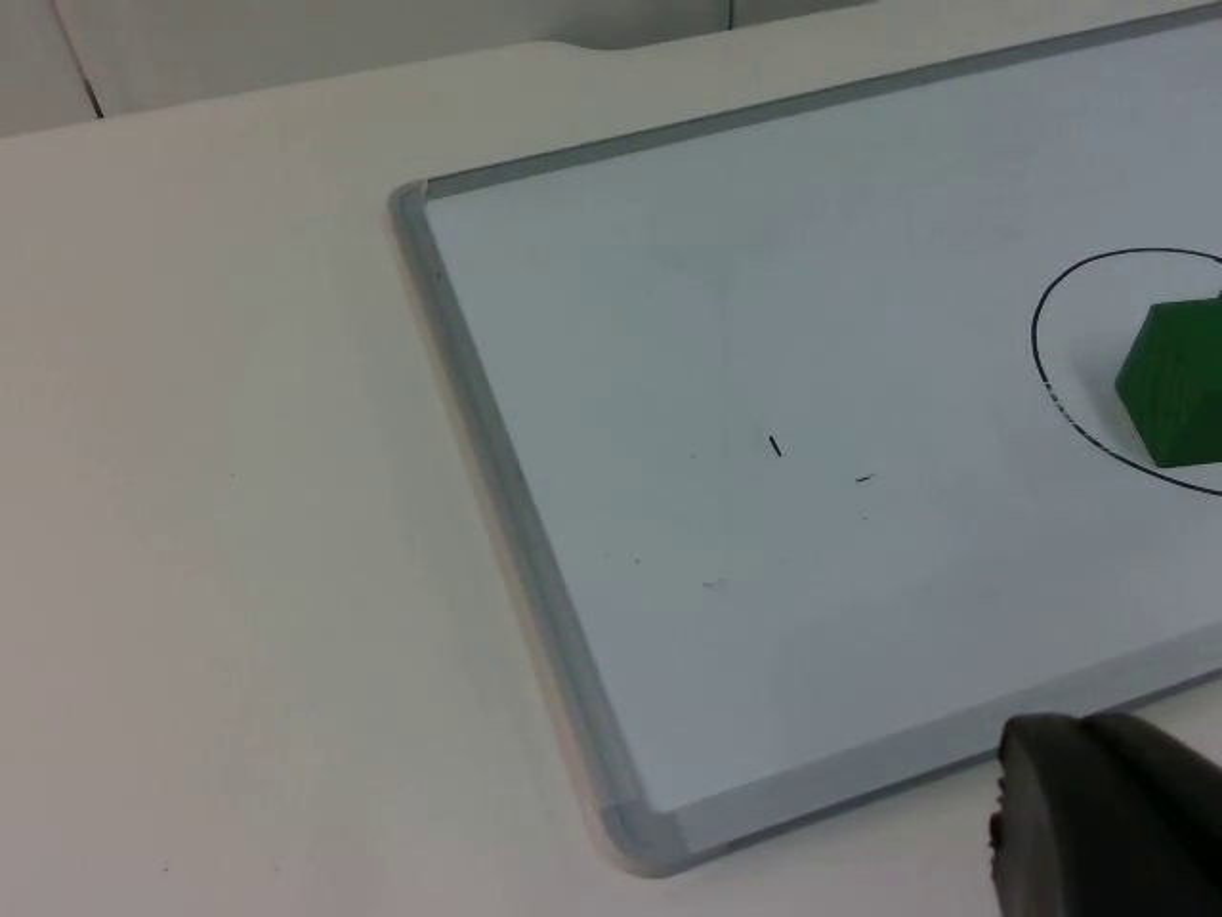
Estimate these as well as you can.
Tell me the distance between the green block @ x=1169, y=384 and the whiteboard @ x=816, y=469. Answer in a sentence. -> The green block @ x=1169, y=384 and the whiteboard @ x=816, y=469 are 14.5 centimetres apart.
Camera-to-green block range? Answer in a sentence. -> The green block lies at roughly 47.9 centimetres from the camera.
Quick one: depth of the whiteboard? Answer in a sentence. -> The depth of the whiteboard is 48.9 centimetres.
